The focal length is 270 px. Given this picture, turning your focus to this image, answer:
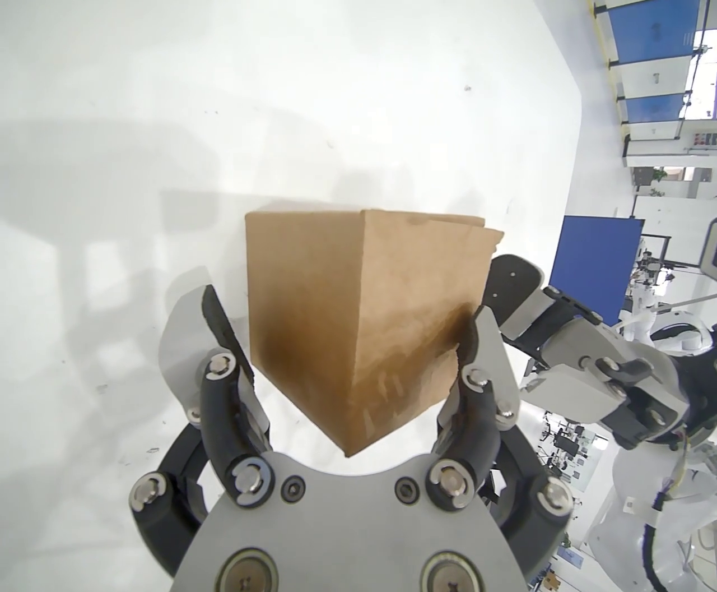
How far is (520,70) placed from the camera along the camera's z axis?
26.6 centimetres

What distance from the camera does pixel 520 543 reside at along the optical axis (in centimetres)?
5.6

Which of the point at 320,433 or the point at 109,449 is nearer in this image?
the point at 109,449

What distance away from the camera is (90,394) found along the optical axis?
0.100 metres

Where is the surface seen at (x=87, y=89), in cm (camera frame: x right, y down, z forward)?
(-8.7, -7.1, 7.9)

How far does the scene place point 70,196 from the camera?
84mm

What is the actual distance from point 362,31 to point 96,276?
0.588 ft

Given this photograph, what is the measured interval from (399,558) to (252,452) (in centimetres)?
3.9

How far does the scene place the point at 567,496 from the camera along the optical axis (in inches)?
2.45

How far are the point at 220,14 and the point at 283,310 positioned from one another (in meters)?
0.122

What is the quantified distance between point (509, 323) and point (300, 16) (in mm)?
212

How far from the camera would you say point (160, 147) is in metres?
0.097

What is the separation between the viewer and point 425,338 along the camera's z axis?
4.13 inches

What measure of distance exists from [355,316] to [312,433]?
14.7 centimetres

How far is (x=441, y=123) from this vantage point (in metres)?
0.202

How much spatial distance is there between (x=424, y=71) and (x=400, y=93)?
3.3 centimetres

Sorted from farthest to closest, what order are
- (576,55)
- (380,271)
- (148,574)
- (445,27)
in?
1. (576,55)
2. (445,27)
3. (148,574)
4. (380,271)

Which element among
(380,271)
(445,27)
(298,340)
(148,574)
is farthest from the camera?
(445,27)

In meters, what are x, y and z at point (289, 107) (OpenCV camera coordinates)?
(-0.029, -0.094, 0.126)

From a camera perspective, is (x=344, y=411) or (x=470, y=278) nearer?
(x=344, y=411)

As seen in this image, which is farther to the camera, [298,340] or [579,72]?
[579,72]

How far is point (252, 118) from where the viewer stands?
116 millimetres

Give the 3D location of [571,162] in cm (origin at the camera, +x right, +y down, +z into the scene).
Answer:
(40.0, -25.3, 45.5)
